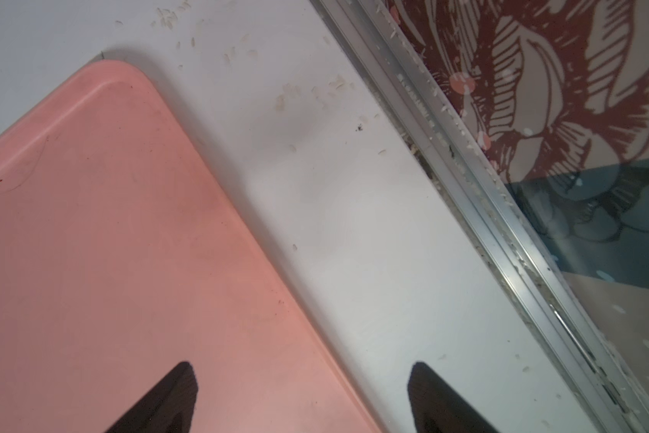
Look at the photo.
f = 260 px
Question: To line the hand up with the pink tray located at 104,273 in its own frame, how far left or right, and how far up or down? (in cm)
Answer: 14.3 cm to the left, 2.3 cm down

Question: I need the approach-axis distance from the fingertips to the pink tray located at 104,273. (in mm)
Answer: 90 mm

